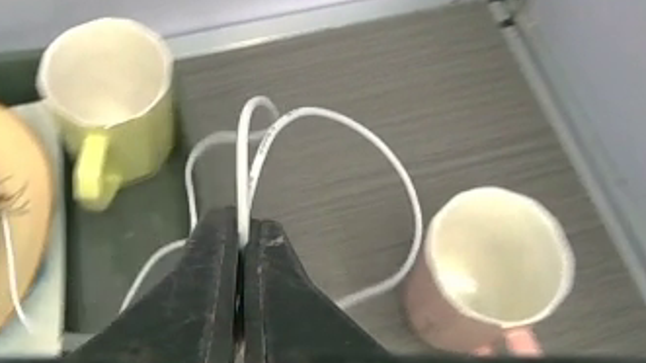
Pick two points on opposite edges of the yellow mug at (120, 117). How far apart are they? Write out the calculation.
Real size: about 11.4 cm
Edges: (87, 24), (142, 179)
Size in pixels = sqrt((142 - 87)^2 + (179 - 24)^2) = 164 px
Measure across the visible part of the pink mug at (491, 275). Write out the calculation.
Real size: about 8.0 cm
Edges: (422, 246), (556, 304)
Size in pixels = sqrt((556 - 422)^2 + (304 - 246)^2) = 146 px
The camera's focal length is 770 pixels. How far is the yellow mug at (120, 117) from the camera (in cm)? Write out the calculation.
Depth = focal length * real size / size in pixels = 770 * 11.4 / 164 = 53.5 cm
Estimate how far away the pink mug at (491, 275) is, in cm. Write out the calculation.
Depth = focal length * real size / size in pixels = 770 * 8.0 / 146 = 42.2 cm
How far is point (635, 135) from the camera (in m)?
0.591
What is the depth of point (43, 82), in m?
0.477
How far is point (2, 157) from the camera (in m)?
0.505
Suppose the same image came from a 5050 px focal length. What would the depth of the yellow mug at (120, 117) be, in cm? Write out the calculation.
Depth = focal length * real size / size in pixels = 5050 * 11.4 / 164 = 351.0 cm
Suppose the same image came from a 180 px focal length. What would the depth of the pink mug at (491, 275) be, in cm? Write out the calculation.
Depth = focal length * real size / size in pixels = 180 * 8.0 / 146 = 9.9 cm
